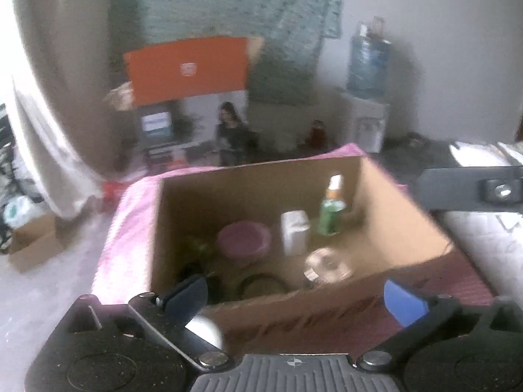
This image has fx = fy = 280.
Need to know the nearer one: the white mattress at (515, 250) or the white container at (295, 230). white container
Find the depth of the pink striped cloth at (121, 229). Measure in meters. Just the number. 0.399
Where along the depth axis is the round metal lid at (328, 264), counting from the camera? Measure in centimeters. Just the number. 31.8
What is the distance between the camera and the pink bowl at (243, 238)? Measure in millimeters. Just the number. 379
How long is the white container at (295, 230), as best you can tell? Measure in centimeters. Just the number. 6.3
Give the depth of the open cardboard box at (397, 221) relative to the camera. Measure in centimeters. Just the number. 34.2
